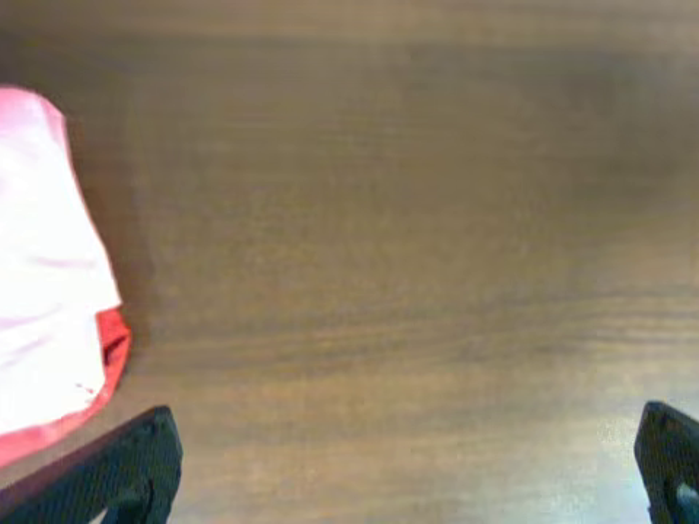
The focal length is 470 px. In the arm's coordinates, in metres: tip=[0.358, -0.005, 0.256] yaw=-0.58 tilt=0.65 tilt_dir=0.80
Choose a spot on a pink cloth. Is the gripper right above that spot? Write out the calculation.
Pink cloth: at (29, 286)
Going straight down, the gripper lands at: (359, 370)
Offset right in the picture ≈ -0.206 m
Offset up in the picture ≈ 0.052 m
Picture right, in the arm's axes = (cos(yaw), sin(yaw)) = (cos(-0.58), sin(-0.58)) = (0.836, -0.548)
Picture up, in the arm's axes = (-sin(yaw), cos(yaw)) = (0.548, 0.836)
Move = offset right · picture right + offset up · picture up = -0.206 · (0.836, -0.548) + 0.052 · (0.548, 0.836) = (-0.144, 0.156) m
Goal = tip + move = (0.358, -0.005) + (-0.144, 0.156) = (0.214, 0.151) m
Length of the move = √((-0.144)² + 0.156²) = 0.212 m
Lined up (within 0.02 m)? 0.212 ≥ 0.02, so no
